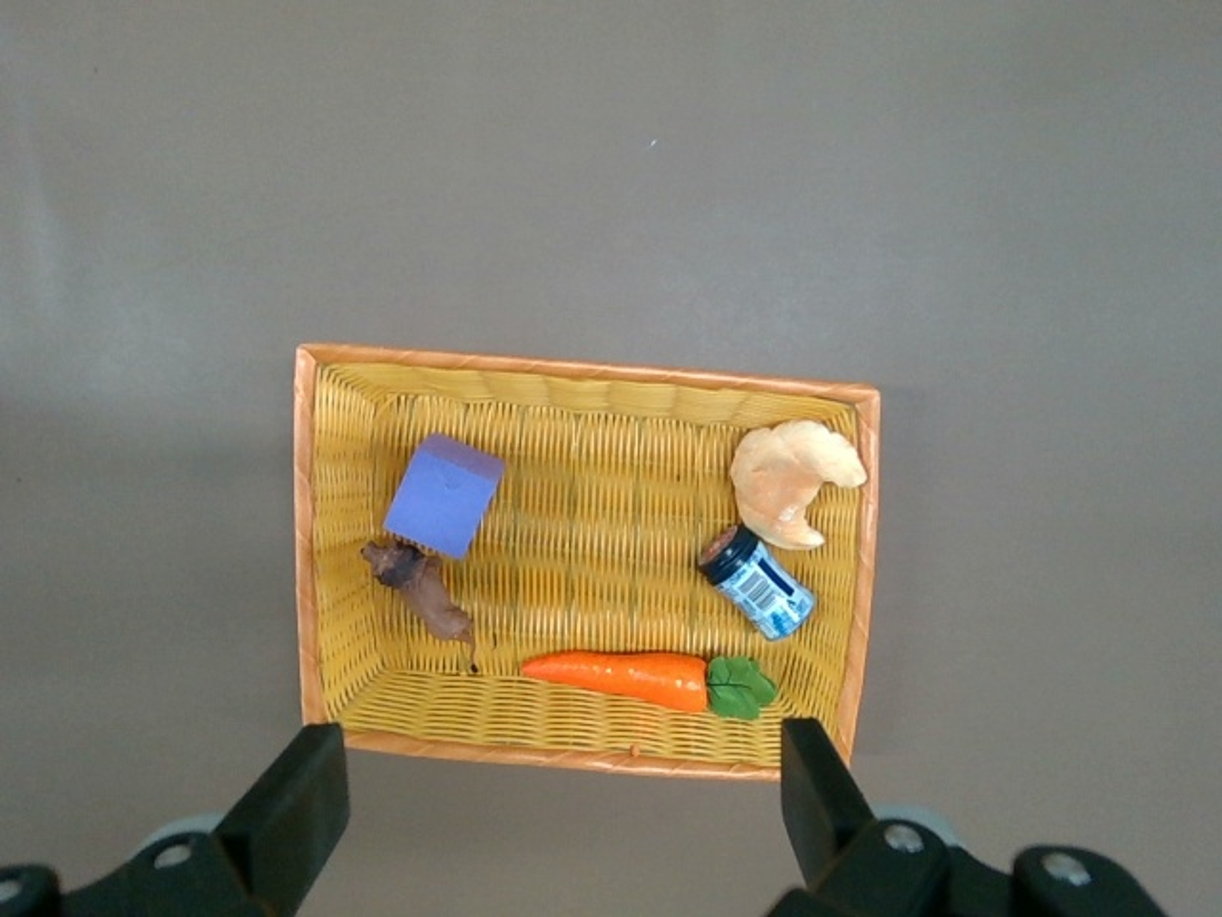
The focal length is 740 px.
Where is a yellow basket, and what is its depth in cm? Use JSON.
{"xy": [613, 495], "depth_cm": 56.3}
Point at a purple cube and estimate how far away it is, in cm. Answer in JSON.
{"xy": [451, 478], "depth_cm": 49.8}
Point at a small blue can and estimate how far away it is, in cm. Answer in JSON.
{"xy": [739, 564], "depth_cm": 52.5}
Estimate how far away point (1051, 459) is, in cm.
56.2
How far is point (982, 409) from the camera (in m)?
0.558
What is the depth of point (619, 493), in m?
0.563
